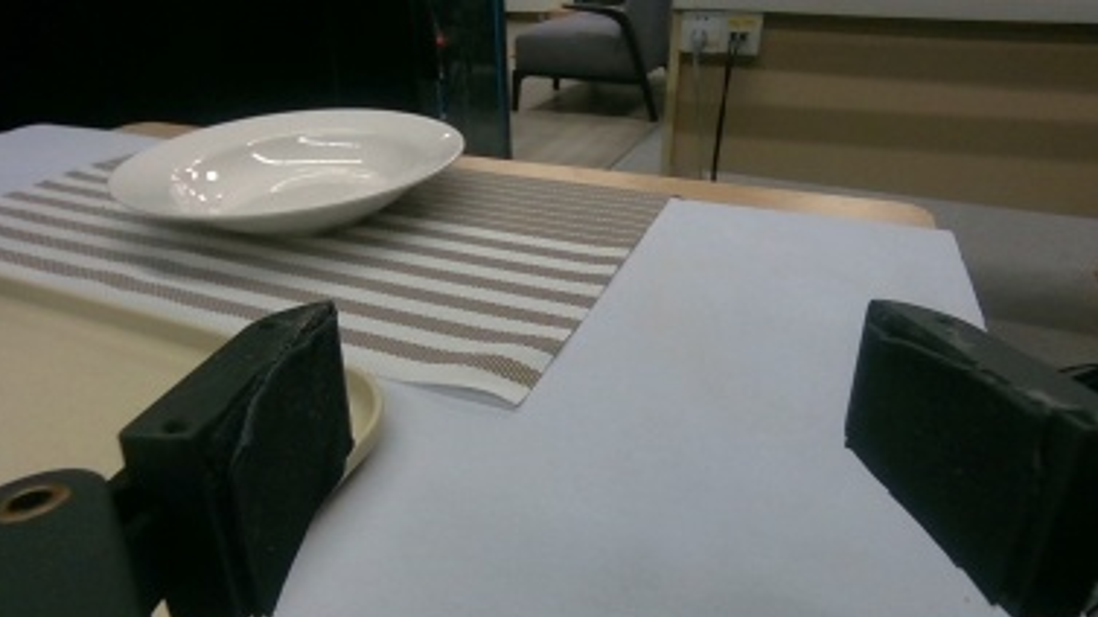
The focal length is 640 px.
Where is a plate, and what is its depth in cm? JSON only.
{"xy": [289, 173], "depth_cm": 45.7}
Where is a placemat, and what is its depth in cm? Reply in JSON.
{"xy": [464, 277], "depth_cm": 33.4}
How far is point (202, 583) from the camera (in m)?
0.068
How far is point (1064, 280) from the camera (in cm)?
184.2
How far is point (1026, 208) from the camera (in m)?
1.362
